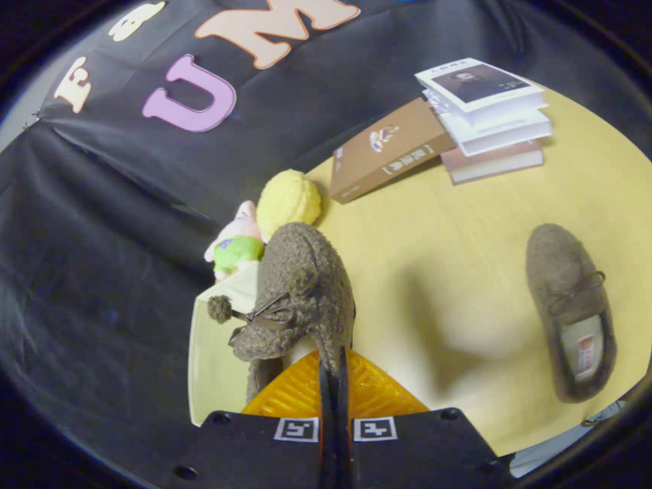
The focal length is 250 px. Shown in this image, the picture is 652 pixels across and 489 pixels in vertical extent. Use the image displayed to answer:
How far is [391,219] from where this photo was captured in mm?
426

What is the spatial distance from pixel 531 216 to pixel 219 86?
0.871 metres

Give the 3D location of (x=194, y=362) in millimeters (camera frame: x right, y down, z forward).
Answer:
(-226, 224, 334)

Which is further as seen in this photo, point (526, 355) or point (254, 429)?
point (526, 355)

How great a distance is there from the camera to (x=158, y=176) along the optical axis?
83.1 centimetres

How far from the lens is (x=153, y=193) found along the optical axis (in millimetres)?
873

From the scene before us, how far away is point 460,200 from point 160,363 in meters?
0.927

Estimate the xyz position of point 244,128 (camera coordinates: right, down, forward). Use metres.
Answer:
(-0.278, -0.454, 0.728)

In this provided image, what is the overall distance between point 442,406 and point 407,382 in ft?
0.221

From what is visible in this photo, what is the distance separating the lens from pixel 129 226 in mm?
745

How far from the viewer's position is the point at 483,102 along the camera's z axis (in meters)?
0.260

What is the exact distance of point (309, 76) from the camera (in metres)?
0.573

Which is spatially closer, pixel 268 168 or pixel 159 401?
pixel 159 401

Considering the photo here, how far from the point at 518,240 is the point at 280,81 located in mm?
756

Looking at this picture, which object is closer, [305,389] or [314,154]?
[305,389]

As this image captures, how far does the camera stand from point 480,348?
24.5 centimetres

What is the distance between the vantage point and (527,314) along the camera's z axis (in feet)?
0.725

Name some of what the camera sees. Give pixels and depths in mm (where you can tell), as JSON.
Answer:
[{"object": "brown book", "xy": [388, 151], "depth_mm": 421}, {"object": "yellow ribbed ball", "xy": [289, 201], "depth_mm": 505}, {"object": "pale panel", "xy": [210, 367], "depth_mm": 350}, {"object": "table", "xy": [452, 223], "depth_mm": 344}, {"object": "fuzzy brown shoe", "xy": [301, 291]}]
